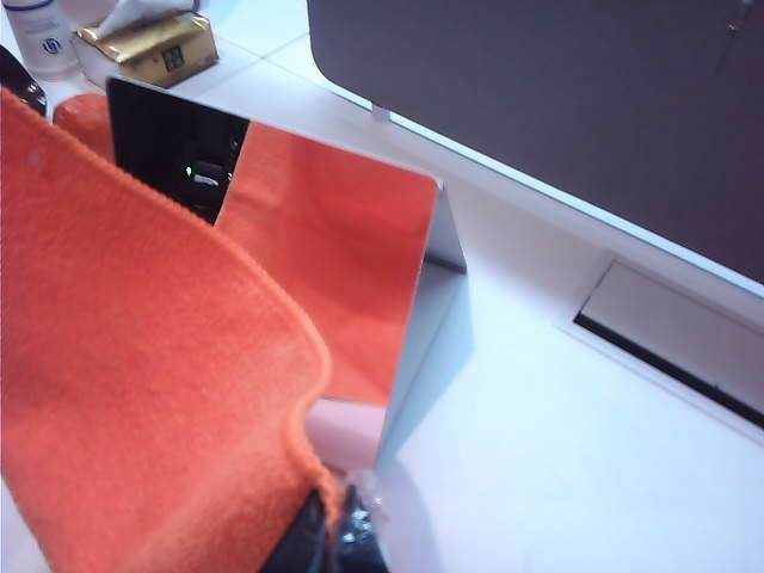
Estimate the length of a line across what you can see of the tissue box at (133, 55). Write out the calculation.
True size ≈ 16.1 cm
Edges: (81, 64), (214, 43)
Size in pixels = √((214 - 81)² + (64 - 43)²) = 135 px
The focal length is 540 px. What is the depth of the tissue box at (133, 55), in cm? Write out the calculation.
Depth = focal length · true size / size in pixels = 540 · 16.1 / 135 = 64.4 cm
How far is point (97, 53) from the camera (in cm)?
63.0
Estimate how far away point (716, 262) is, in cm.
49.8
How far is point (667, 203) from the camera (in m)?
0.493
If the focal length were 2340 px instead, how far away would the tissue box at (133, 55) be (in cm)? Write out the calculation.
Depth = focal length · true size / size in pixels = 2340 · 16.1 / 135 = 279.1 cm
